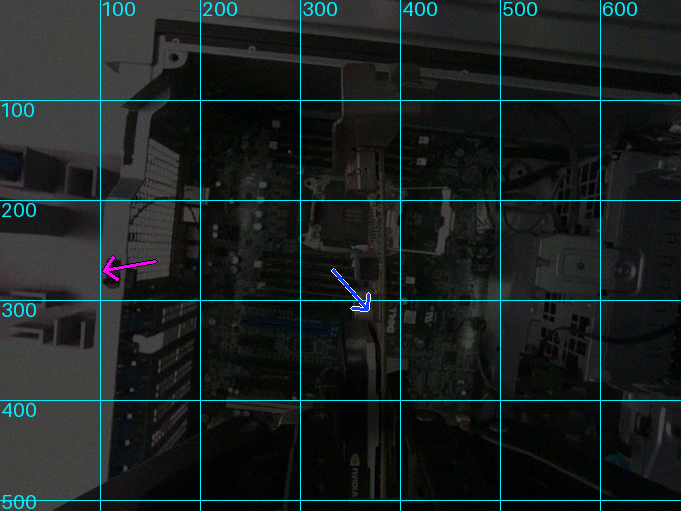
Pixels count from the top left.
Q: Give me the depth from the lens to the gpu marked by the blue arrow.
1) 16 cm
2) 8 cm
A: 1
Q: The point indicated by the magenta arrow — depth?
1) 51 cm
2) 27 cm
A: 2
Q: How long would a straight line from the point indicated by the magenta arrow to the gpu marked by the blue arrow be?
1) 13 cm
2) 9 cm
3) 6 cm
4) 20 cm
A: 4
